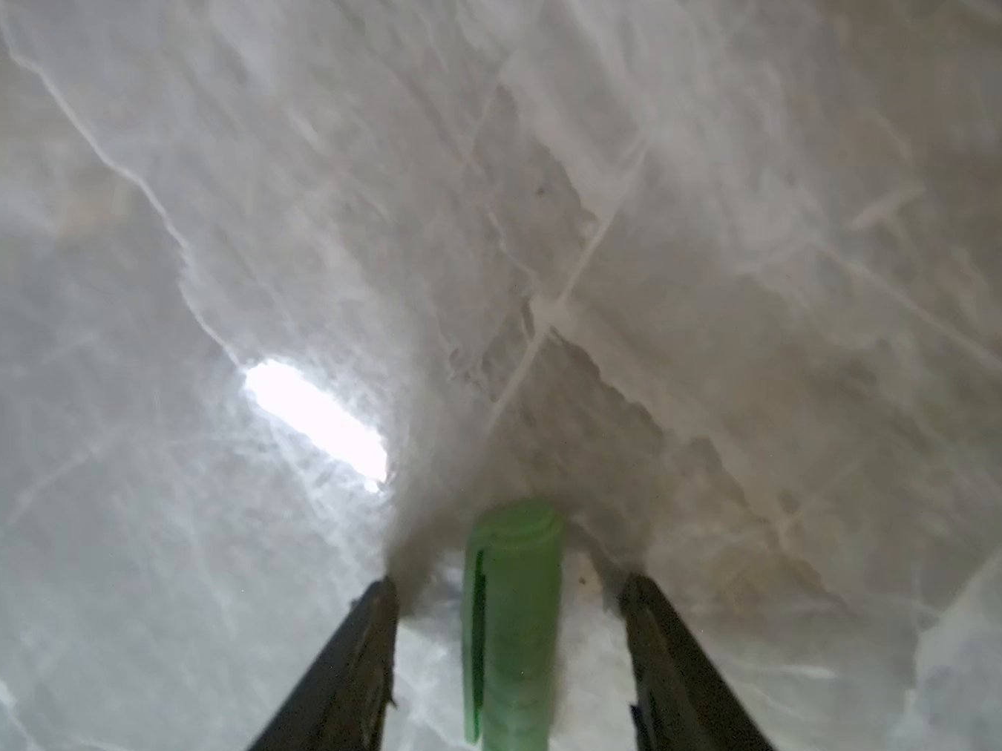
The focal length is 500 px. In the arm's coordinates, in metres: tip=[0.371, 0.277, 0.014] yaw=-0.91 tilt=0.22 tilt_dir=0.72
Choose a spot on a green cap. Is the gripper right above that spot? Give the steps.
Green cap: at (516, 654)
Spot straight below the gripper: (506, 610)
Error right in the image ≈ 0.002 m
Error up in the image ≈ -0.003 m
Image right, in the arm's axes = (cos(yaw), sin(yaw)) = (cos(-0.91), sin(-0.91)) = (0.614, -0.790)
Image up, in the arm's axes = (-sin(yaw), cos(yaw)) = (0.790, 0.614)
Move = error right × image right + error up × image up = 0.002 × (0.614, -0.790) + (-0.003) × (0.790, 0.614) = (-0.001, -0.003) m
New position = tip + move = (0.371, 0.277) + (-0.001, -0.003) = (0.370, 0.274) m
Length of the move = √((-0.001)² + (-0.003)²) = 0.003 m
Lined up (within 0.02 m)? 0.003 < 0.02, so yes
